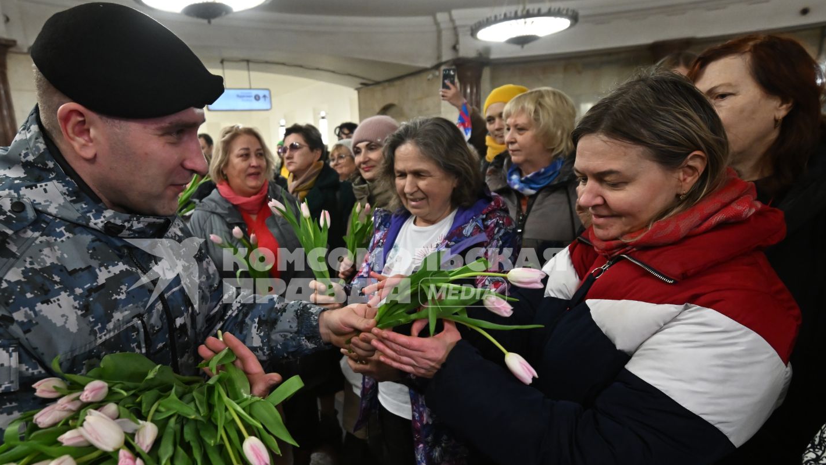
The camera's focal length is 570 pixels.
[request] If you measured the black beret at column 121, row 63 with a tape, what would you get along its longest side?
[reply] Maybe 26.9 centimeters.
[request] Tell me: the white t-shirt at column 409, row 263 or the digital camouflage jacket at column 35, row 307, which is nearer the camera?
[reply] Pretty sure it's the digital camouflage jacket.
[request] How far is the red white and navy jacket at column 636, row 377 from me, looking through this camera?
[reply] Looks like 81.2 centimeters.
